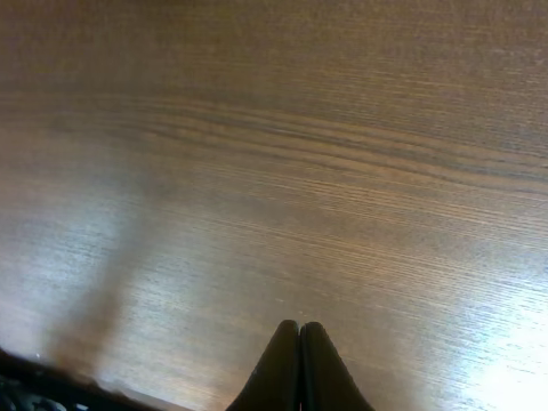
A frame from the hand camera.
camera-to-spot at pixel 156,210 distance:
37 centimetres.
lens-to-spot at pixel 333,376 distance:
6 centimetres.
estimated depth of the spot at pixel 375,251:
31 centimetres.
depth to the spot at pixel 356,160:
29 centimetres.
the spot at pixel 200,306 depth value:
38 centimetres.
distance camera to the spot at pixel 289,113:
30 centimetres.
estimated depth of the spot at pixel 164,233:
37 centimetres.
